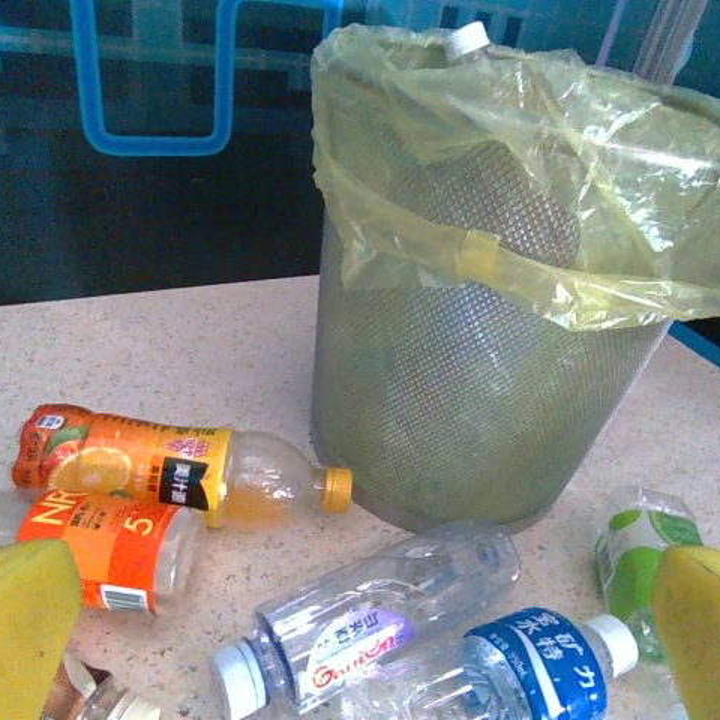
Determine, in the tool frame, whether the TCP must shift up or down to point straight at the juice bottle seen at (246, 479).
down
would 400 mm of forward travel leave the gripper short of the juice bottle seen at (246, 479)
no
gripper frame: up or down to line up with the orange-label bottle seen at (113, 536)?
down
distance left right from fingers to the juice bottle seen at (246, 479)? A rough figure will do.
72 mm to the left
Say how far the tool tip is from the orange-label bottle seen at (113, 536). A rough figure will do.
248 mm
